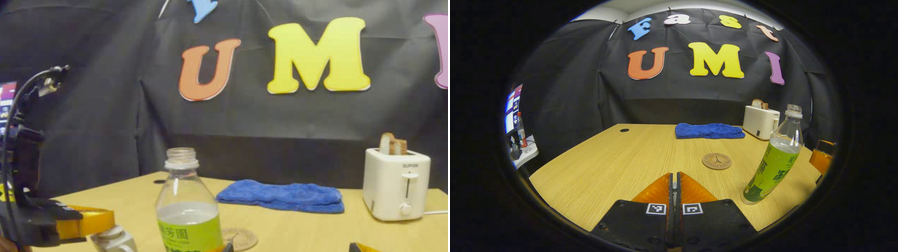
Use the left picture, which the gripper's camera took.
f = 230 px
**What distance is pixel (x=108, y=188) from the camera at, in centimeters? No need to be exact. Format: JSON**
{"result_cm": 74}

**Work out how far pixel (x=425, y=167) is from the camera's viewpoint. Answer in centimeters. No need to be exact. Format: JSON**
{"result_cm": 29}

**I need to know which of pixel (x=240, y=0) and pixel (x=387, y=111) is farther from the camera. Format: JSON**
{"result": "pixel (x=240, y=0)"}

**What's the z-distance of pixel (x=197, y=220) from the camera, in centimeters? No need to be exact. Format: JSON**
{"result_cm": 18}

